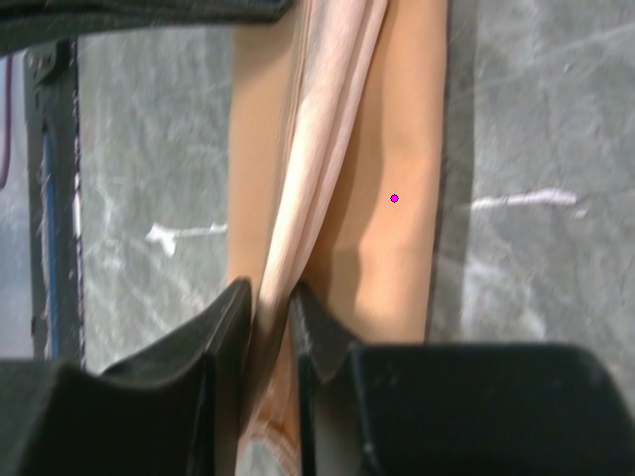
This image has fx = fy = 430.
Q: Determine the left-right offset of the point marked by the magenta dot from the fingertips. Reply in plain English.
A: For the point marked by the magenta dot: 0.036 metres to the right.
